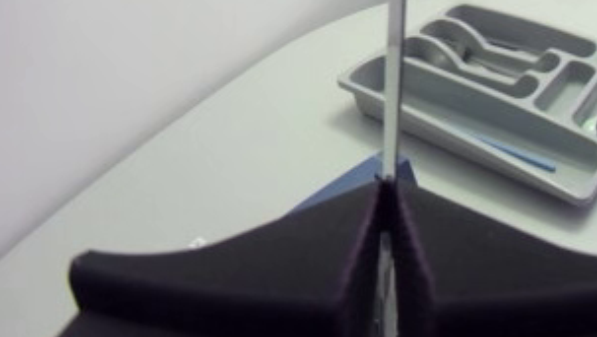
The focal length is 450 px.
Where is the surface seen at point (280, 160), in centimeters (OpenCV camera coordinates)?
(-2.3, -1.0, 58.8)

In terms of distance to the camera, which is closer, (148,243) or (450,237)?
(450,237)

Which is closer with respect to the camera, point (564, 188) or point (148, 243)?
point (564, 188)

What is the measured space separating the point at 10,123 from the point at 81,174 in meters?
0.150

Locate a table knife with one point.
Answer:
(398, 8)

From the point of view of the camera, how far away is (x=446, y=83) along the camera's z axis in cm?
53.5

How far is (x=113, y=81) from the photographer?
66.5cm

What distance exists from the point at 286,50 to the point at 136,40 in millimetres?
292

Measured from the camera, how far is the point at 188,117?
29.22 inches

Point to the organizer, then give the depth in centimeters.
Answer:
(452, 131), 45.8 centimeters

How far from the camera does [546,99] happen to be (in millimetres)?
476

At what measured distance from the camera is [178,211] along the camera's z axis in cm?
56.8

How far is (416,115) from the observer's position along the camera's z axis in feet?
1.609

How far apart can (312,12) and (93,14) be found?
0.470 meters

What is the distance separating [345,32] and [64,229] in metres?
0.611

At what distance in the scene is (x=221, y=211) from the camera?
54.6cm

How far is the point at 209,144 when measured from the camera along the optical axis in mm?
660

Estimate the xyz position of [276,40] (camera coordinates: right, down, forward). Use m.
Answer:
(-0.047, -0.251, 0.862)

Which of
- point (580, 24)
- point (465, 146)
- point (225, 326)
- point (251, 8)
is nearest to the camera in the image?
point (225, 326)
